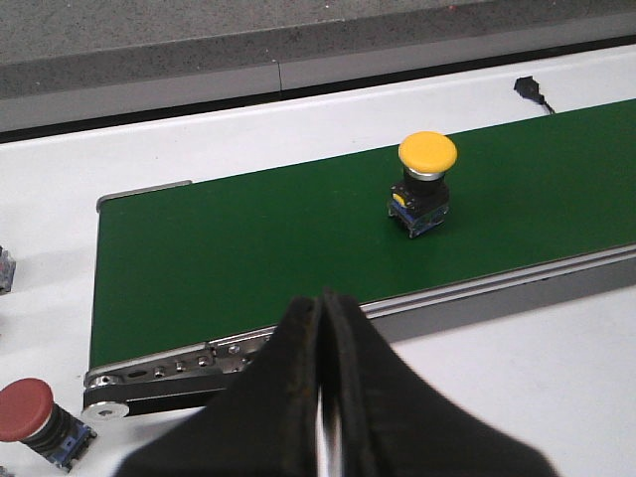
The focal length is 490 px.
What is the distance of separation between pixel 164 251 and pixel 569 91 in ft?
1.646

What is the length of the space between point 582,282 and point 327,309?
35.9cm

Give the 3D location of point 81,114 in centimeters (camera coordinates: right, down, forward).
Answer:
(-27.3, -11.7, 56.6)

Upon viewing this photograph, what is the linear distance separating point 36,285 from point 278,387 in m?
0.438

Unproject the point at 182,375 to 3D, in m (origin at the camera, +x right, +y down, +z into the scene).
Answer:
(-0.091, 0.105, 0.325)

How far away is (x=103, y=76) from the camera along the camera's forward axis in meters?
0.528

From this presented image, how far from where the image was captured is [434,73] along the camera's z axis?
0.619 m

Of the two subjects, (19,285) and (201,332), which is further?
(19,285)

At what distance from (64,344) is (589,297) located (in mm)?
435

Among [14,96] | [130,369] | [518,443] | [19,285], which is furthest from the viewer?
[14,96]

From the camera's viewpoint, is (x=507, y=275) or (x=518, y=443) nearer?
(x=518, y=443)

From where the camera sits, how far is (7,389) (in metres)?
0.304

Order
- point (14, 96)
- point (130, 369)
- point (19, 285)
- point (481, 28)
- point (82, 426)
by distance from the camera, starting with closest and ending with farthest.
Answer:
1. point (130, 369)
2. point (82, 426)
3. point (19, 285)
4. point (14, 96)
5. point (481, 28)

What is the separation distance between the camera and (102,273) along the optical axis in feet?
1.185

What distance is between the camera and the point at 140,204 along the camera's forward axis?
403 mm

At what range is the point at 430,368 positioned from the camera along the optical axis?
0.376 meters

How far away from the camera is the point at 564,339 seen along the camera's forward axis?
1.270ft

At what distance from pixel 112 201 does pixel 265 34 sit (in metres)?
0.245

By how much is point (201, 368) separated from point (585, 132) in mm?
379

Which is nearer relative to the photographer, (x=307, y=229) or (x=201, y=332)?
(x=201, y=332)

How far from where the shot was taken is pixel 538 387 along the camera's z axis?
365 millimetres

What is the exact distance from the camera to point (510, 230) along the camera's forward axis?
37.3 cm

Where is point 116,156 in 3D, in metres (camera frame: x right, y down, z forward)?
(-0.223, -0.066, 0.540)
